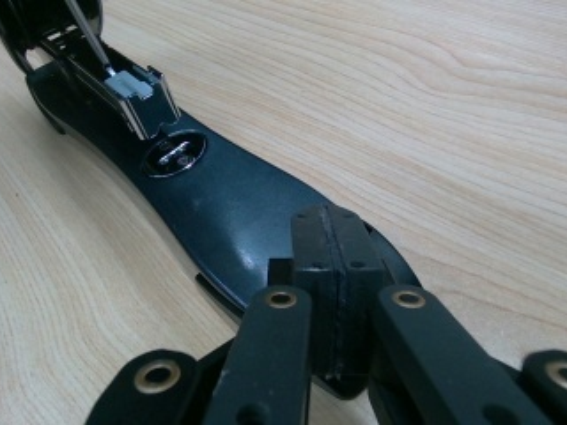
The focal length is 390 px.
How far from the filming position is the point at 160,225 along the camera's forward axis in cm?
15.2

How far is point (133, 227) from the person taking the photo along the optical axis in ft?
0.504

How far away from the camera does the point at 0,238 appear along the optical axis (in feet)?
0.530

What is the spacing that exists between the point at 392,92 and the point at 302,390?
16.2cm

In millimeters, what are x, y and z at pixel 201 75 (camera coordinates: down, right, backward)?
(-78, -47, -219)

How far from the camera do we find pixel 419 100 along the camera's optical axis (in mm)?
175

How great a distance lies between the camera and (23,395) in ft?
0.386

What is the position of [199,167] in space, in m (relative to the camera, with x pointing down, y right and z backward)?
(-0.017, -0.032, -0.149)

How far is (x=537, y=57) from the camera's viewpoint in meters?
0.181

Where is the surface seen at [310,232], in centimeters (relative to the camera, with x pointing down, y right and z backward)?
(0.5, 0.6, -8.7)

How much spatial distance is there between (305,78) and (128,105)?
97 millimetres

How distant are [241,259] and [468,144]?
0.107 m

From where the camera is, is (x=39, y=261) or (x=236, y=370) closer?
(x=236, y=370)

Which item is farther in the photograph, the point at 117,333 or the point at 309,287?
the point at 117,333

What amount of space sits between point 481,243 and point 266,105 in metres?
0.117

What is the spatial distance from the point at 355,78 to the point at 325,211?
0.392ft

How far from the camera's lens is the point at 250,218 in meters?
0.124

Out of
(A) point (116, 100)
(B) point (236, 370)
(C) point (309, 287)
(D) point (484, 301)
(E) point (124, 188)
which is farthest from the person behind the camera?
(E) point (124, 188)

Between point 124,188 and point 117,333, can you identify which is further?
point 124,188

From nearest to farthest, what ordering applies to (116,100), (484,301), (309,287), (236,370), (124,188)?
(236,370) < (309,287) < (484,301) < (116,100) < (124,188)

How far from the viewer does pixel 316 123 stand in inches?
6.94

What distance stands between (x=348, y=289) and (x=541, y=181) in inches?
4.15

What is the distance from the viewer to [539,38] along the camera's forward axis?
0.191 metres
